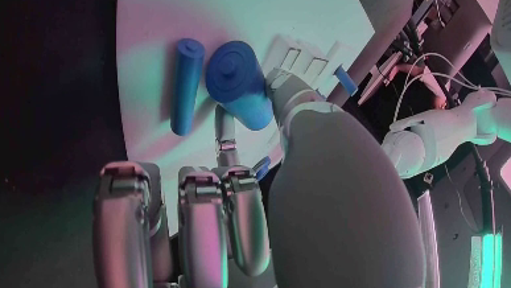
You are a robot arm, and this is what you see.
(1) wondering how long the slimmer blue peg is
Give it in inches.
Solution: I'd put the slimmer blue peg at 2.0 inches.
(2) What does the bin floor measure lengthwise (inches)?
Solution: I don't see any bin floor in this image.
